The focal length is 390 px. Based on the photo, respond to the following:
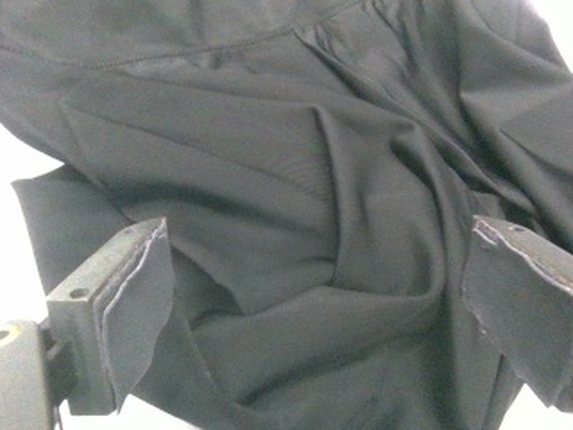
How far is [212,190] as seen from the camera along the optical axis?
13.7cm

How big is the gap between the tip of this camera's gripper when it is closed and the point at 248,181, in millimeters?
41

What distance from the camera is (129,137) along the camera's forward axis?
0.140 metres

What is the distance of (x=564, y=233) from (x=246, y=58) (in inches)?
7.23

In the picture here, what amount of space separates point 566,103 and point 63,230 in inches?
10.62

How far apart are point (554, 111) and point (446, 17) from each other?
3.35 inches

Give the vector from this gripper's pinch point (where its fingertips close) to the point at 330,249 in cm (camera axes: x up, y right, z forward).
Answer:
(-0.5, 0.9, 3.0)

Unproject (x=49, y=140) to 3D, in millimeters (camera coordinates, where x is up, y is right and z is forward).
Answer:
(26, -82, 133)

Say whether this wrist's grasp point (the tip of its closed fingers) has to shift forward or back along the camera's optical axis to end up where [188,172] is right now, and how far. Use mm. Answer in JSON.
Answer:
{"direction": "forward", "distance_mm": 23}

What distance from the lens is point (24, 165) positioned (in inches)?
5.97

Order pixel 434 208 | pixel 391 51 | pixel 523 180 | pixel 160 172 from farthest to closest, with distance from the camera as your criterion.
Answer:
pixel 391 51 > pixel 523 180 > pixel 434 208 > pixel 160 172

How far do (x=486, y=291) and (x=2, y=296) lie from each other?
5.71 inches

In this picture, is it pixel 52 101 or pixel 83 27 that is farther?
pixel 83 27

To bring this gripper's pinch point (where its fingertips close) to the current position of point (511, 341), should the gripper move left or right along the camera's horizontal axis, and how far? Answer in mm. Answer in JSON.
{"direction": "right", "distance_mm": 37}

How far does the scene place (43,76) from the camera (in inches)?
6.25

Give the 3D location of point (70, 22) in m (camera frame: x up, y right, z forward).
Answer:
(0.096, -0.108, 0.191)

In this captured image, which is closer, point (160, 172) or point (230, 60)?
point (160, 172)

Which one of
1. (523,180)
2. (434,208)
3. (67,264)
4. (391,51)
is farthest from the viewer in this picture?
(391,51)

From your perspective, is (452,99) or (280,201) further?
(452,99)

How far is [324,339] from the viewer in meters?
0.116

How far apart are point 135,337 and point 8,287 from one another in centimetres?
8.3

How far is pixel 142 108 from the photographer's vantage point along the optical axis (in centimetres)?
15.2

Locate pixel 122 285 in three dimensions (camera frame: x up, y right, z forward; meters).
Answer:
(-0.013, -0.030, 0.071)

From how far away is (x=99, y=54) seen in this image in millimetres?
186

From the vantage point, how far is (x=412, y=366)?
133mm

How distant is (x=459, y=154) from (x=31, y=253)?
192 mm

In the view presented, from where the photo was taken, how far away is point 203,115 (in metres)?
0.156
